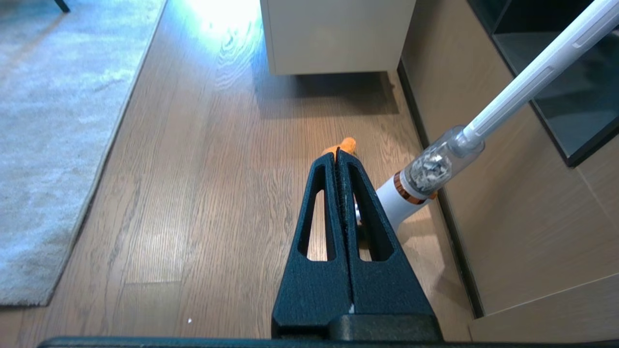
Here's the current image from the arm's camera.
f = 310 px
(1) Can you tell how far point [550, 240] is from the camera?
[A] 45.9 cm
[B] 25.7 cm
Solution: A
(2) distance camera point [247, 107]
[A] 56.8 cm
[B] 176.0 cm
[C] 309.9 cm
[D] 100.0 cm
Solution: D
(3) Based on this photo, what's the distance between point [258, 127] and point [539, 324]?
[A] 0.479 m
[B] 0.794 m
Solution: B
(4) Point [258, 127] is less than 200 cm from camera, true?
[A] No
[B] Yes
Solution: B
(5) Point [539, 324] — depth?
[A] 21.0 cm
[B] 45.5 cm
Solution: B
